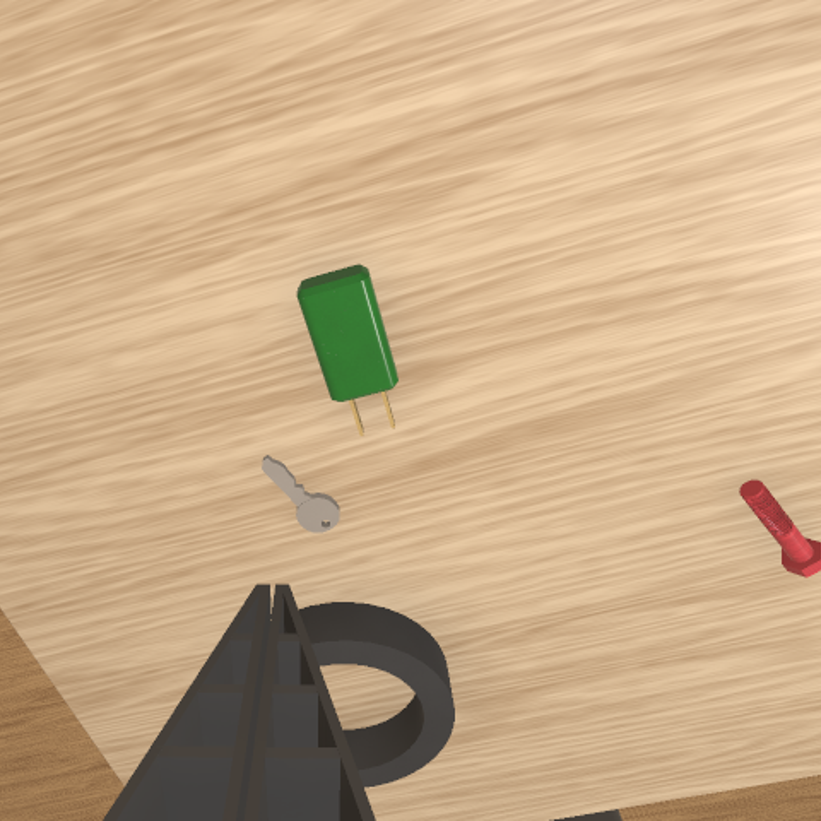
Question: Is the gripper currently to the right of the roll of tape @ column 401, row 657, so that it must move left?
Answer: nope

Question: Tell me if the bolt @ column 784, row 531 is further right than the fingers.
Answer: yep

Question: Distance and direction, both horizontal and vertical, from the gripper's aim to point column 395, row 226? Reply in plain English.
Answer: Correction is 1.3 inches to the right and 1.0 inches up.

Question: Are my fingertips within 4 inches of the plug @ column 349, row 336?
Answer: nope

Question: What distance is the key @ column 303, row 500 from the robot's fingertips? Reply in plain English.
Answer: Roughly 7.0 inches.

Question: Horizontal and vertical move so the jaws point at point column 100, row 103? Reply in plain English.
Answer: Needs 2.6 inches to the left and 2.6 inches up to point at point column 100, row 103.

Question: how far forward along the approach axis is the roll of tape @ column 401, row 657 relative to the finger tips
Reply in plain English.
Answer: It's 5.3 inches.

